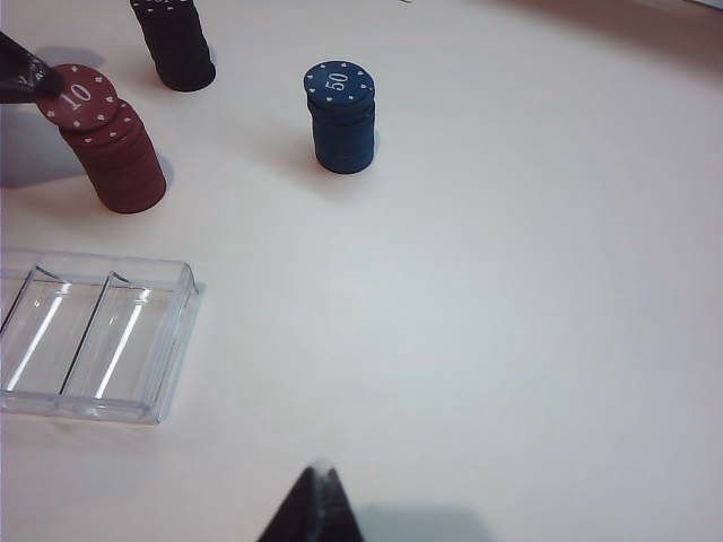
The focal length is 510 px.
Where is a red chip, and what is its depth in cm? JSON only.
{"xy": [86, 106], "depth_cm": 27.6}
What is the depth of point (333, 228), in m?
0.310
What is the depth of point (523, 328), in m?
0.277
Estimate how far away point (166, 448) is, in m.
0.235
